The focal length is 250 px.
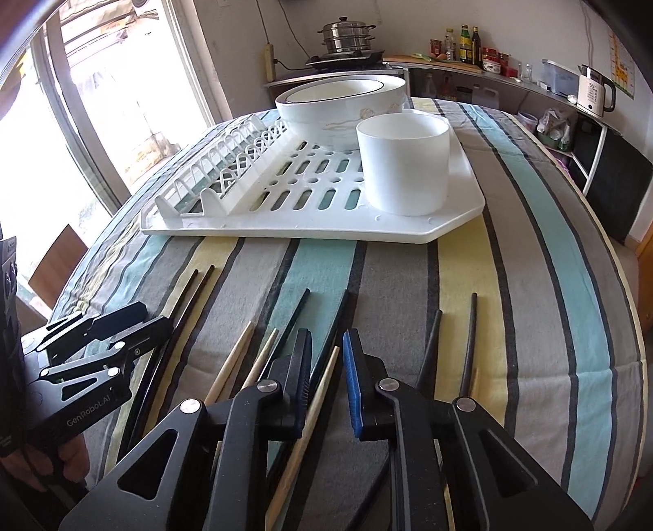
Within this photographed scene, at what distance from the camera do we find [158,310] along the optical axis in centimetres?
17.7

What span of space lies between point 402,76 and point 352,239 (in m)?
1.08

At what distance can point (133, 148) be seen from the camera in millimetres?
2373

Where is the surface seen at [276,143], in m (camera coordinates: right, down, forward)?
(-0.062, -0.168, 0.289)

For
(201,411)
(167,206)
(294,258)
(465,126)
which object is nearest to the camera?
(201,411)

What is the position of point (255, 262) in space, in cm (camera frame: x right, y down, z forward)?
(-5.3, -0.9, 18.7)

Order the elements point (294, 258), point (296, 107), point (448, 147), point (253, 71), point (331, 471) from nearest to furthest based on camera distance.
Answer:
point (331, 471), point (448, 147), point (294, 258), point (296, 107), point (253, 71)

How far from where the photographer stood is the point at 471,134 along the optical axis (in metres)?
0.27

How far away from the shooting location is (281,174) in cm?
26.7

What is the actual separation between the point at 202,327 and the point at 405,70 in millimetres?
1157

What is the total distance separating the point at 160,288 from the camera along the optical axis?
192 millimetres

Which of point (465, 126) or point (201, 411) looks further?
point (465, 126)

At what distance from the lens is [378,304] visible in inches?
5.80

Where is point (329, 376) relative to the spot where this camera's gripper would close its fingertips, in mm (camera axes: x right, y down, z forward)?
(1, 17, -5)

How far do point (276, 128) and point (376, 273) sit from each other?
342 mm

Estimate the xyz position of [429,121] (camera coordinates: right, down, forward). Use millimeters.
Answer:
(79, -115, 152)

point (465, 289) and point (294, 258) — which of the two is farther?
point (294, 258)

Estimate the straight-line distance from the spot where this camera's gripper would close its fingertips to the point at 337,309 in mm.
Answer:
27

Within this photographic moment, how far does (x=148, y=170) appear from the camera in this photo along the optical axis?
274.2cm

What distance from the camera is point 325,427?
0.11m

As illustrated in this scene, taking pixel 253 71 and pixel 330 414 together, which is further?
pixel 253 71

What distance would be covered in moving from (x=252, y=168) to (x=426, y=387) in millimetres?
259

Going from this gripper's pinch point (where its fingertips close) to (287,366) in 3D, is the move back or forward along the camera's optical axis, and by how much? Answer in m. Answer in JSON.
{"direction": "back", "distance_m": 0.037}

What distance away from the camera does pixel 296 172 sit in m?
0.26

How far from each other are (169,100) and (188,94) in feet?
4.02

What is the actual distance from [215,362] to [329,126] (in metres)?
0.23

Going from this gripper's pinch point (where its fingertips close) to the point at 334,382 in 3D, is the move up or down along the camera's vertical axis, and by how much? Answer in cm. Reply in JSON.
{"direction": "down", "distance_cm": 2.0}
